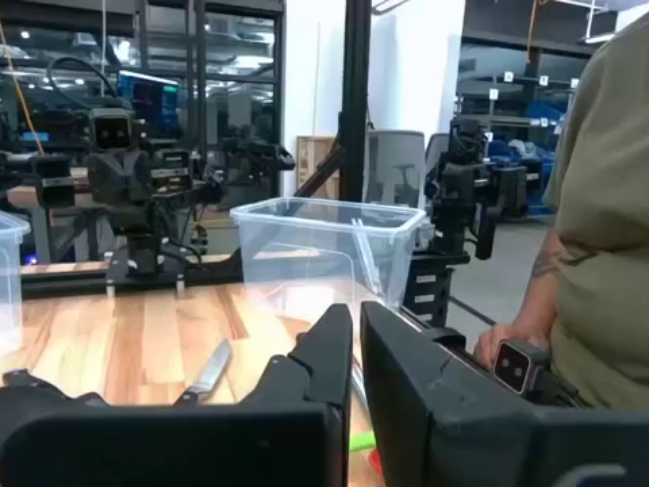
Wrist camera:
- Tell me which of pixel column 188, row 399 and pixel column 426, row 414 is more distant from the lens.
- pixel column 188, row 399
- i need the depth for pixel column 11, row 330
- I'd estimate 50.2 cm.
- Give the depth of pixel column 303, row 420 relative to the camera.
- Pixel column 303, row 420 sits about 3.6 cm away.
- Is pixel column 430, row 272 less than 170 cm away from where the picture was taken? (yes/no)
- Yes
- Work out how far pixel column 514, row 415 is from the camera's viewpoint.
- Roughly 4.1 cm from the viewpoint.
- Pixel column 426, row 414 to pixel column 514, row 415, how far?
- Best guess: 2.2 cm.
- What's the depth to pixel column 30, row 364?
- Depth: 48.0 cm.
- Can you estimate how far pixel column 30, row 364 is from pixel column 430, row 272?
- About 68.1 cm, straight-line.
